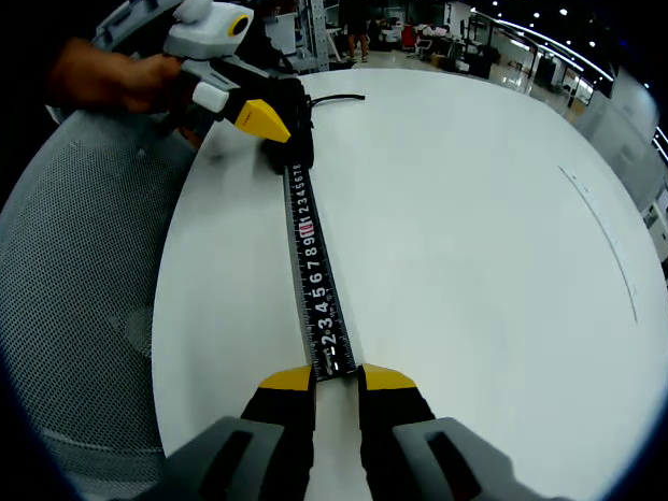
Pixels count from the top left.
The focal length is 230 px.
Which of the two, the spot at pixel (522, 201) or the spot at pixel (448, 324), is further from the camera? Use a full sentence.
Of the spot at pixel (522, 201) and the spot at pixel (448, 324), the one farther from the camera is the spot at pixel (522, 201).
Which of the two, the spot at pixel (371, 90) or the spot at pixel (524, 243), is further from the camera? Use a full sentence.
Of the spot at pixel (371, 90) and the spot at pixel (524, 243), the one farther from the camera is the spot at pixel (371, 90).
Which of the two, the spot at pixel (180, 215) or the spot at pixel (392, 116), is further from the camera? Use a full sentence.
Of the spot at pixel (180, 215) and the spot at pixel (392, 116), the one farther from the camera is the spot at pixel (392, 116).
What's the depth of the spot at pixel (269, 185) in this frame? Use a full sentence.
From the viewpoint of this photo, the spot at pixel (269, 185) is 21.3 cm away.
Tell me how far it is between the spot at pixel (448, 324) and the spot at pixel (392, 116). Use a full sentence.
In the real scene, the spot at pixel (448, 324) and the spot at pixel (392, 116) are separated by 28.0 cm, point to point.
How far apart, point to point, are the spot at pixel (524, 243) and the spot at pixel (522, 201)? Use a full sentence.
Measured in 3D, the distance from the spot at pixel (524, 243) to the spot at pixel (522, 201) is 6.3 cm.
